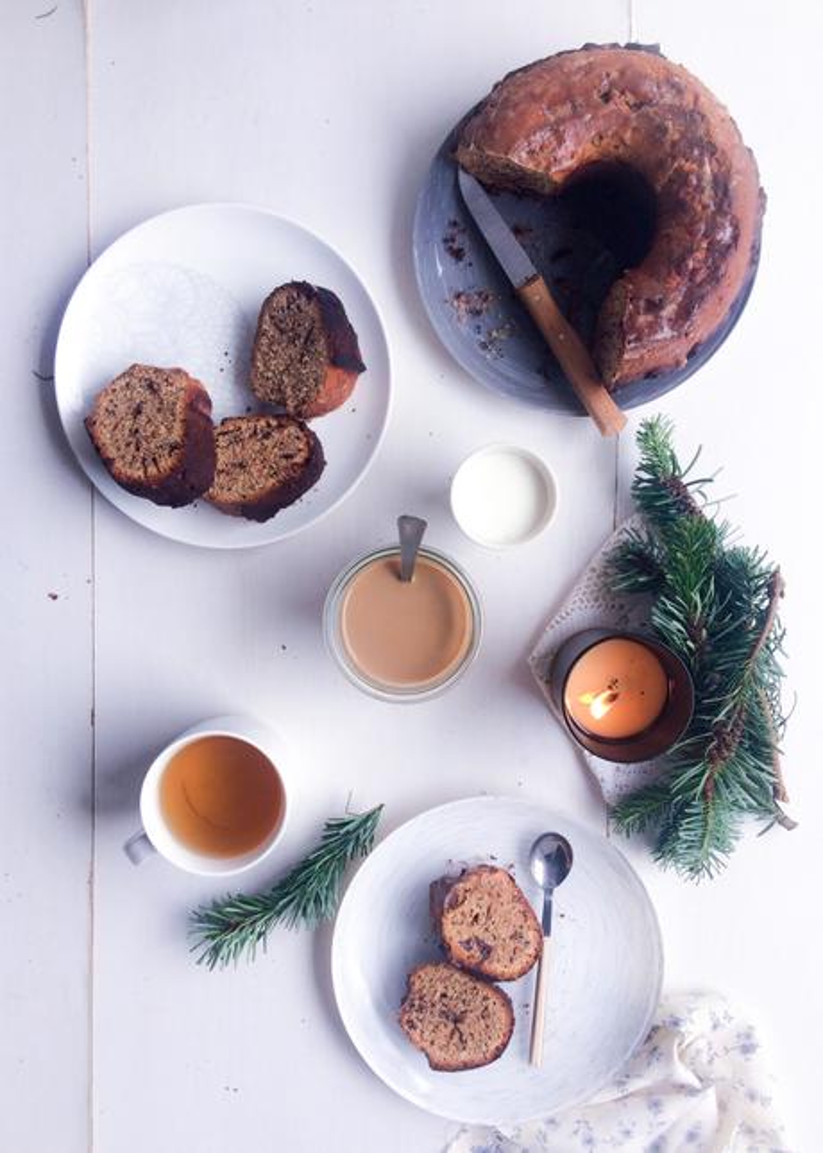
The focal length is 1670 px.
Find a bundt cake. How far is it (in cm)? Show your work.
Pixel: (671, 167)
Endpoints: (550, 56), (718, 324)
Size in pixels = sqrt((718 - 550)^2 + (324 - 56)^2) = 316 px
Real size: about 18.8 cm
Depth = focal length * real size / size in pixels = 1670 * 18.8 / 316 = 99.4 cm
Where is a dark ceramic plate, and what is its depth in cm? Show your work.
Pixel: (496, 307)
Endpoints: (417, 221), (682, 382)
Size in pixels = sqrt((682 - 417)^2 + (382 - 221)^2) = 310 px
Real size: about 19.4 cm
Depth = focal length * real size / size in pixels = 1670 * 19.4 / 310 = 104.5 cm
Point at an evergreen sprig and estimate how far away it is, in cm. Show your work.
Pixel: (716, 657)
Endpoints: (662, 418), (723, 862)
Size in pixels = sqrt((723 - 662)^2 + (862 - 418)^2) = 448 px
Real size: about 27.5 cm
Depth = focal length * real size / size in pixels = 1670 * 27.5 / 448 = 102.5 cm
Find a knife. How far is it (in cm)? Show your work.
Pixel: (541, 308)
Endpoints: (462, 169), (616, 434)
Size in pixels = sqrt((616 - 462)^2 + (434 - 169)^2) = 306 px
Real size: about 18.8 cm
Depth = focal length * real size / size in pixels = 1670 * 18.8 / 306 = 102.6 cm
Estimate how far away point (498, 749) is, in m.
1.072
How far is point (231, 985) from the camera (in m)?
1.076
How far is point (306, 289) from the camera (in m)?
1.024
